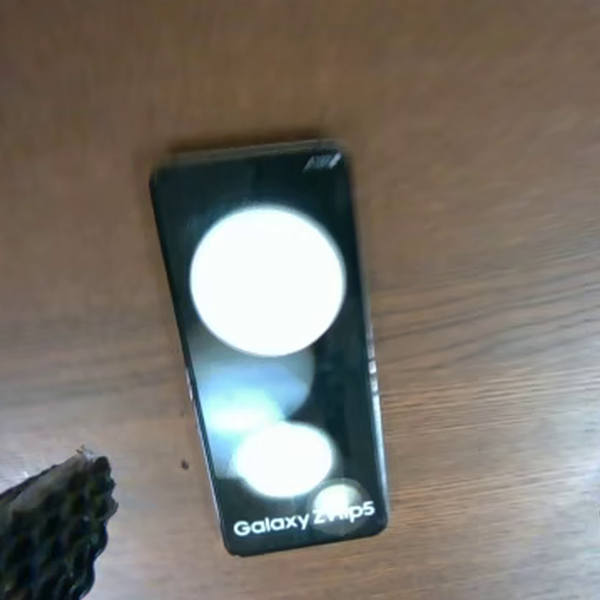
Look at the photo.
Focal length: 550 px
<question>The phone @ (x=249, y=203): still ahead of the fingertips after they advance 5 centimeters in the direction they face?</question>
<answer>yep</answer>
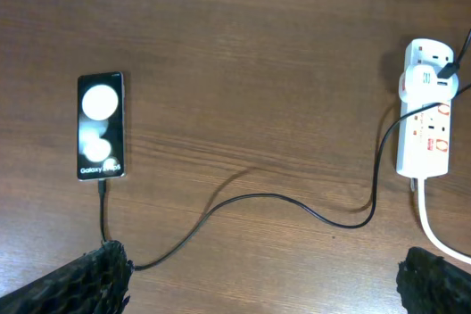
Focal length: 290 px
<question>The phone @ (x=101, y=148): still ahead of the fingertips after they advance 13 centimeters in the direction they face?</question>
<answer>yep</answer>
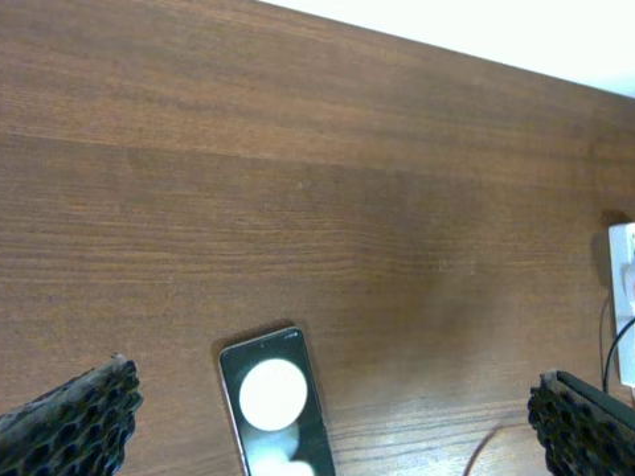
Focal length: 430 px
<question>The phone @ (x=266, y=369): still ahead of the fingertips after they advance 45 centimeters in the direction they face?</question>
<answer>nope</answer>
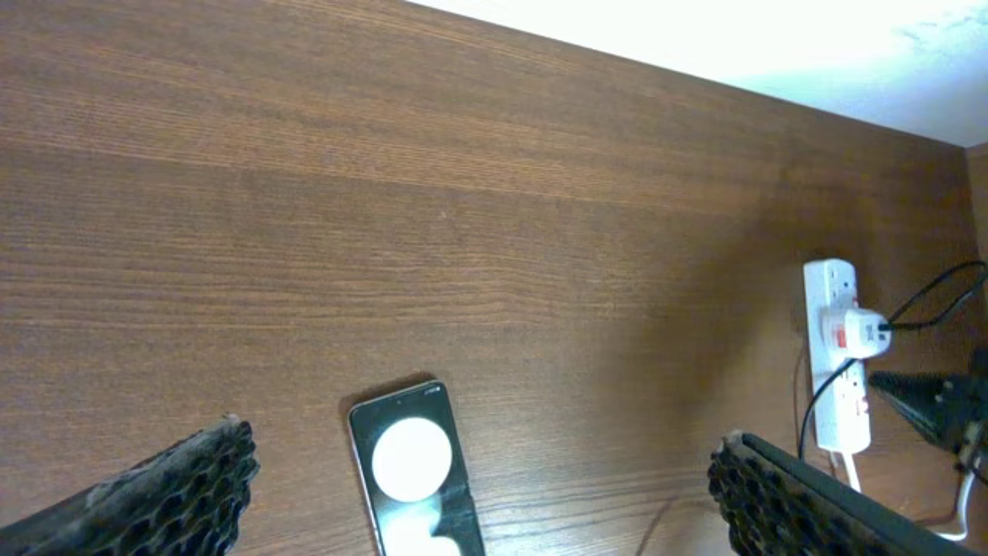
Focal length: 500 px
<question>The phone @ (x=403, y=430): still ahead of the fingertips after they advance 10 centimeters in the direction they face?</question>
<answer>yep</answer>
